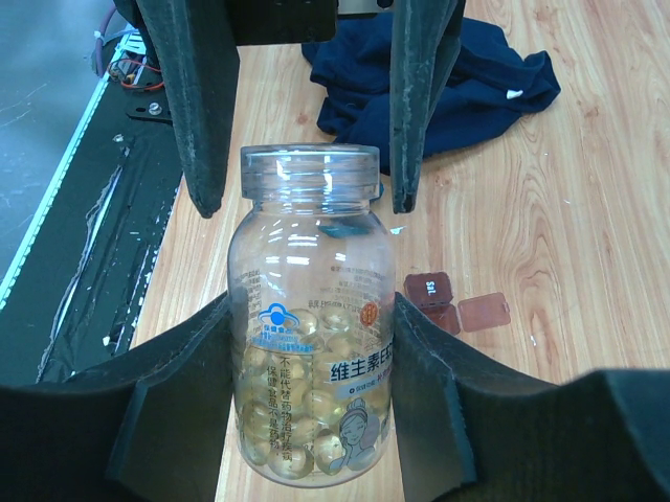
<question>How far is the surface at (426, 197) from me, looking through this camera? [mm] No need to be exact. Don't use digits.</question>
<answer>four hundred twenty-six millimetres</answer>
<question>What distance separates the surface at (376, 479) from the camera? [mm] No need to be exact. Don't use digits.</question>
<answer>three hundred eight millimetres</answer>
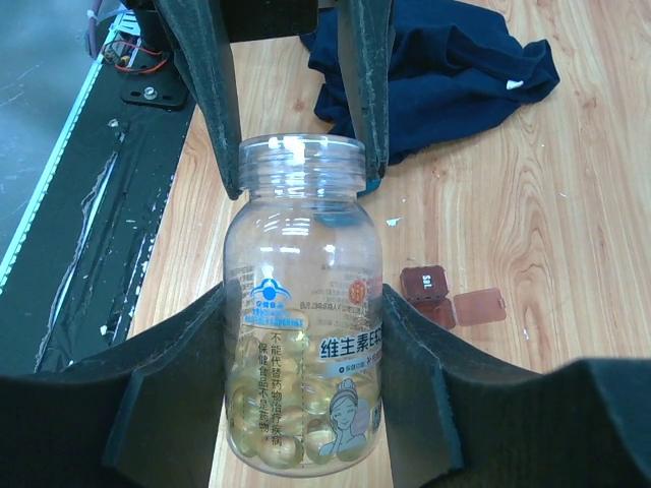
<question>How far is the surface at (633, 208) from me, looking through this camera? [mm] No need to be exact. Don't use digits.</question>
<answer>four hundred nineteen millimetres</answer>
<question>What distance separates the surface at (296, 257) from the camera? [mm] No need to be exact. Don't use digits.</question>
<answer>one hundred five millimetres</answer>
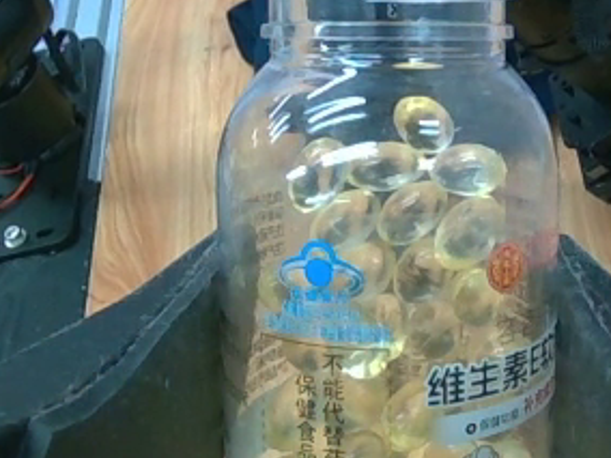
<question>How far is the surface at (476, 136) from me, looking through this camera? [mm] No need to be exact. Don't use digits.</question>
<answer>one hundred three millimetres</answer>
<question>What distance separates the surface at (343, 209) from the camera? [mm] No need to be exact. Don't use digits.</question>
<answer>one hundred three millimetres</answer>
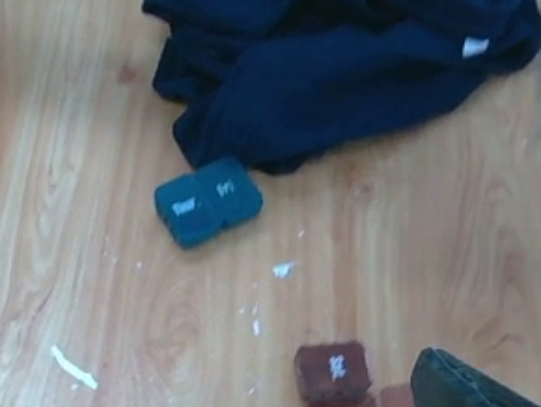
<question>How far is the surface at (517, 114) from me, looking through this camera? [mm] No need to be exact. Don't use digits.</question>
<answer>five hundred forty-one millimetres</answer>
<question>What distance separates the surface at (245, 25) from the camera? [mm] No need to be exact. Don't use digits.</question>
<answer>four hundred eighty-one millimetres</answer>
